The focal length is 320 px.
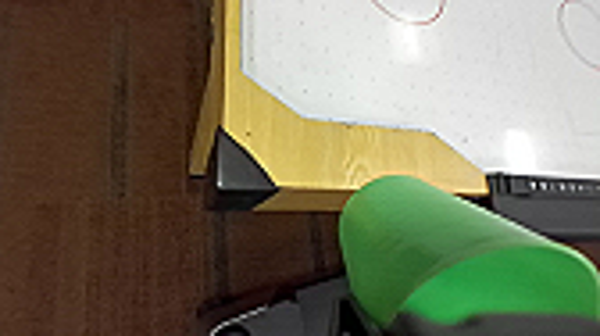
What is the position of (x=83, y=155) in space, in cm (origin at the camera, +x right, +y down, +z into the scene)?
(-61.4, -3.6, 92.2)

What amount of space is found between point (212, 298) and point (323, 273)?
0.352m

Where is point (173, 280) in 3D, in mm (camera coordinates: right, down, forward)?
(-359, 319, 917)

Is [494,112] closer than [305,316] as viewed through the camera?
Yes

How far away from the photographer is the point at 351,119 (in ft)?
1.050

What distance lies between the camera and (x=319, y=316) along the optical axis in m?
0.799

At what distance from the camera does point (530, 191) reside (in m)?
0.329

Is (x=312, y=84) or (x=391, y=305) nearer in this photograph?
(x=391, y=305)

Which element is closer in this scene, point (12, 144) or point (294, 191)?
point (294, 191)

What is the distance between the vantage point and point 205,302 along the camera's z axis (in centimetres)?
92.4

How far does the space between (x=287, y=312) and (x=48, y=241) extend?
65.8cm

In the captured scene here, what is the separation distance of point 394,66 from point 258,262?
2.612 ft

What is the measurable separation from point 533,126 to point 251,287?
830 millimetres

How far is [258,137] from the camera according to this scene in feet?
0.879

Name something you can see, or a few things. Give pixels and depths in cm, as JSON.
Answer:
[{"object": "bowl", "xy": [448, 255], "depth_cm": 11.7}]

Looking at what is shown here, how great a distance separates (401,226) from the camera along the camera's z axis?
146 mm

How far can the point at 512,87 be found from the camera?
1.367 ft

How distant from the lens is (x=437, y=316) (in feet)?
0.633
